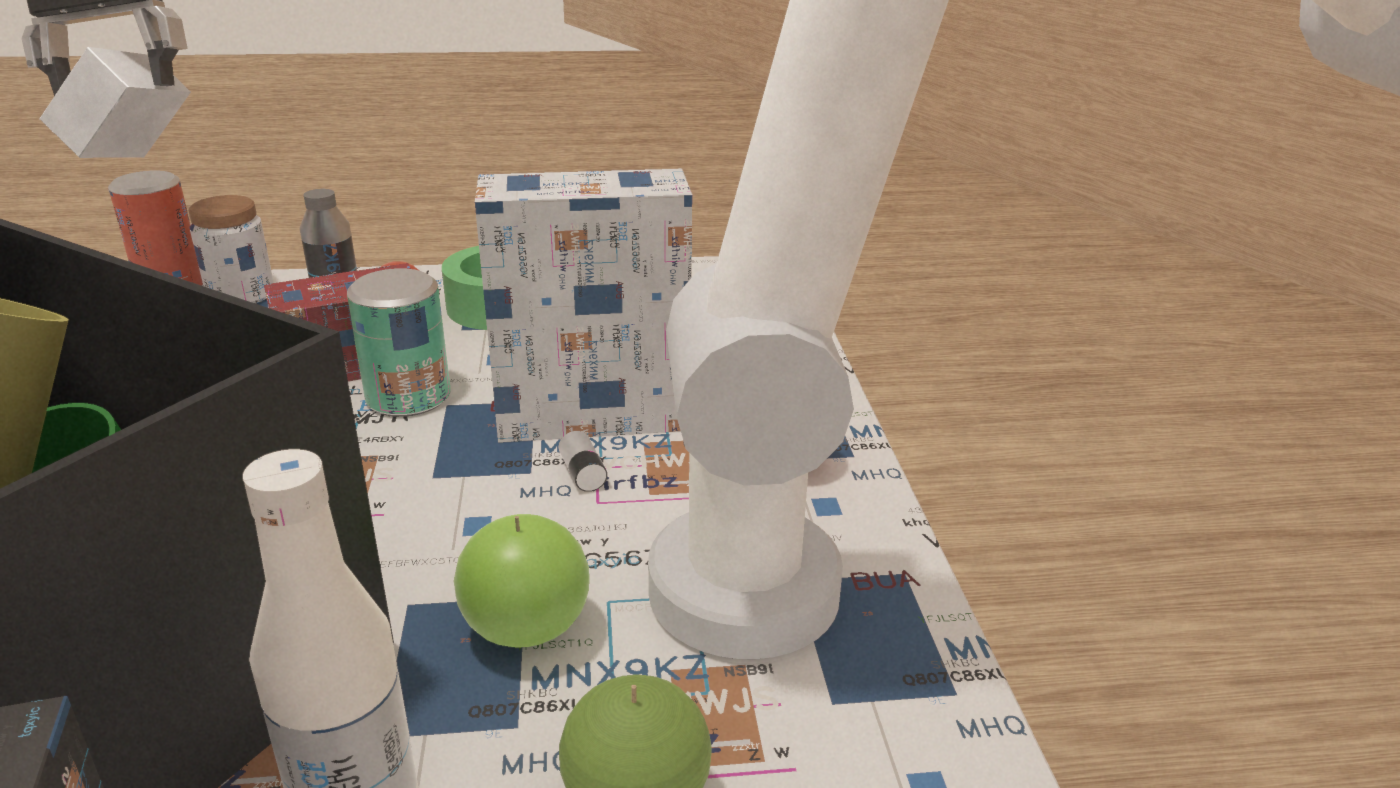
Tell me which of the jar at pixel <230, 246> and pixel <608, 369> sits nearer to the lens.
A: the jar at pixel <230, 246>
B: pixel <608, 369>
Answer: B
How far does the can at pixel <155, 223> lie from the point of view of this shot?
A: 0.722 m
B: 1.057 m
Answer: B
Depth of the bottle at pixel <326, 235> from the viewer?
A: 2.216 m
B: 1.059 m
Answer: B
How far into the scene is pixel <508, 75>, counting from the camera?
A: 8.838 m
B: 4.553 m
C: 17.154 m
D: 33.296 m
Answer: B
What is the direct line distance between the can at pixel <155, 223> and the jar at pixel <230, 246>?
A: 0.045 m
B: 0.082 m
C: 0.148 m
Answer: B
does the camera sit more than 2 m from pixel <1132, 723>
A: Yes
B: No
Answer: B
